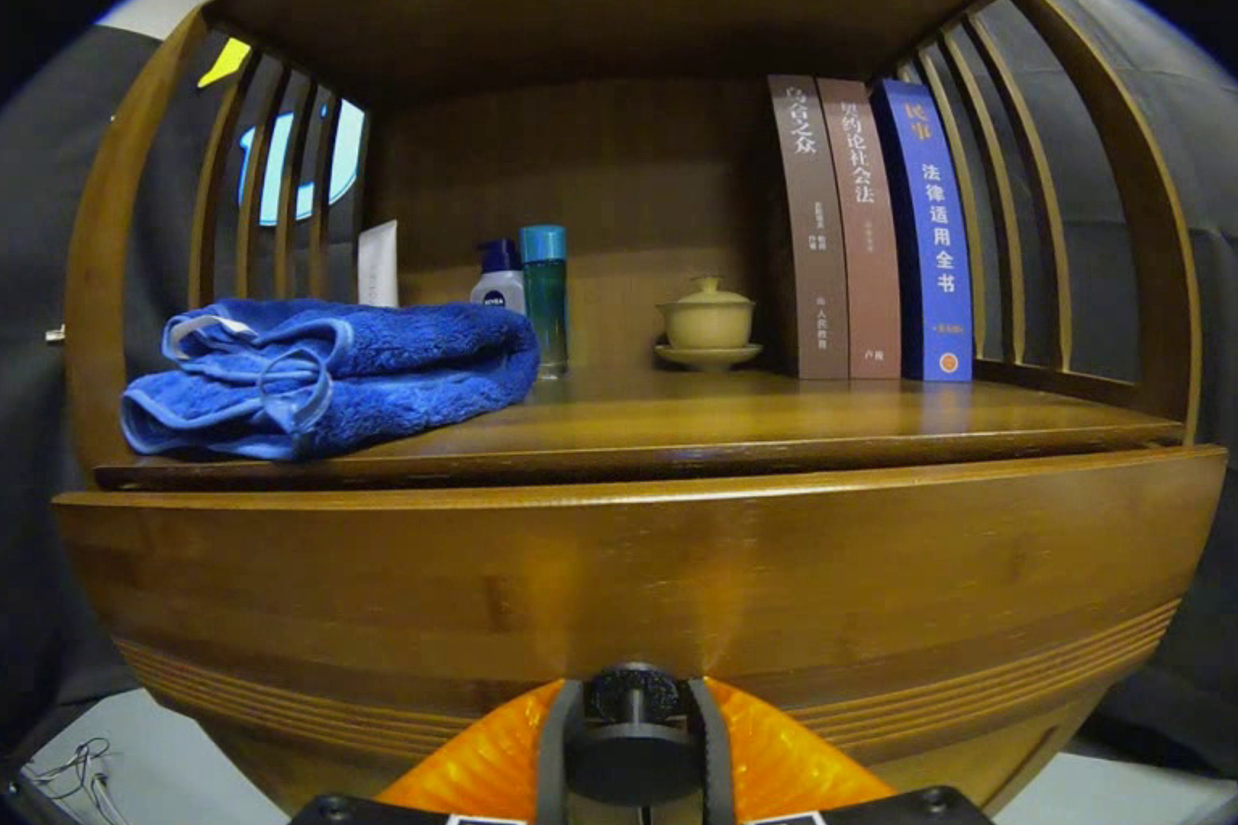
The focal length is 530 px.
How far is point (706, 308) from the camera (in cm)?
37.6
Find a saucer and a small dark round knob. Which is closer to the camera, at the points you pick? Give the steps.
Saucer: at (710, 360), depth ≈ 39.0 cm
Small dark round knob: at (632, 696), depth ≈ 12.2 cm
Compare the depths: 12.2 < 39.0
Answer: small dark round knob
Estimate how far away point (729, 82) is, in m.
0.395
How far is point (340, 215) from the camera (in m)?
0.383
